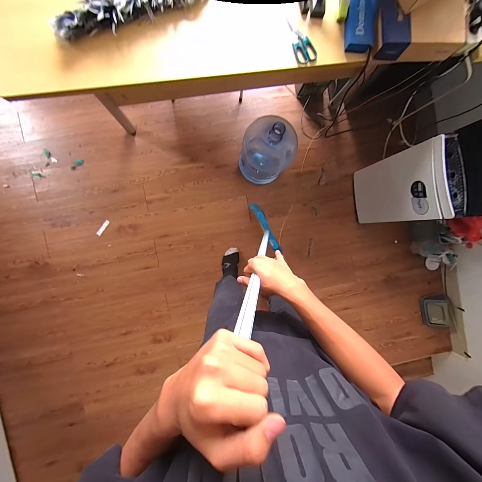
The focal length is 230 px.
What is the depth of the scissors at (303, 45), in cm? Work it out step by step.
Edge pixels: (287, 19), (301, 65)
True size across the view ≈ 14.2 cm
Size in the image = sqrt((301 - 287)^2 + (65 - 19)^2) = 48 px
Depth = focal length * true size / size in the image = 230 * 14.2 / 48 = 68.0 cm
